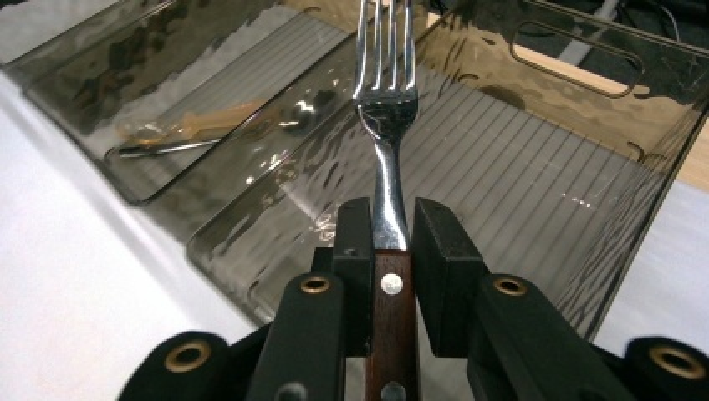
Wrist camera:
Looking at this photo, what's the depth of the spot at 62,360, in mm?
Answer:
222
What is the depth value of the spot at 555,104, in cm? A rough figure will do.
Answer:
27
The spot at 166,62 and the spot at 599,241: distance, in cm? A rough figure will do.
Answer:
37
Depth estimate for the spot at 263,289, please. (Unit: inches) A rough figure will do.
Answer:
9
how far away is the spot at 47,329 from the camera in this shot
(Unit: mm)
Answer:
233
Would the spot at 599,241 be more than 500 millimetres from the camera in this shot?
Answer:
No
